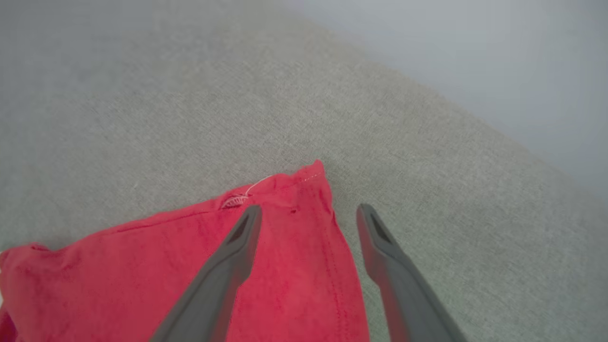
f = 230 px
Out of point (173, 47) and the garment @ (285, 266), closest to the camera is the garment @ (285, 266).
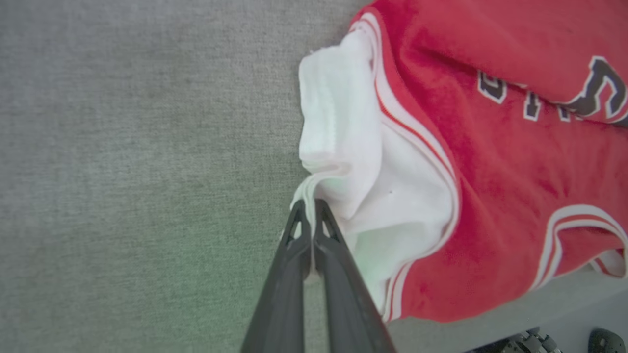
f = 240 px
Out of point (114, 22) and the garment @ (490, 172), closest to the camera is point (114, 22).
